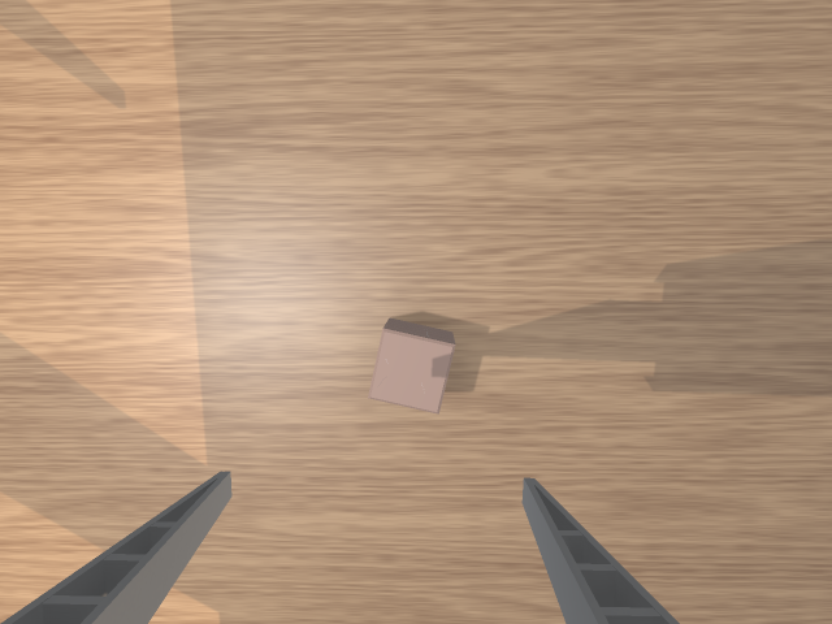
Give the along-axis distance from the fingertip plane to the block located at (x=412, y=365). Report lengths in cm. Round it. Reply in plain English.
That'd be 10 centimeters.
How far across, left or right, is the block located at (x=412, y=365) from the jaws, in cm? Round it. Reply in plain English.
Roughly 1 centimeter to the right.
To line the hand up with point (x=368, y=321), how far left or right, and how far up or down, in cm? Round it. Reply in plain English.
2 centimeters to the left and 2 centimeters up should do it.
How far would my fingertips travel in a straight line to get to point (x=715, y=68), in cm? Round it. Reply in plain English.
Something like 27 centimeters.
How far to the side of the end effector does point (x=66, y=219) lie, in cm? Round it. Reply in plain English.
Best guess: 20 centimeters to the left.
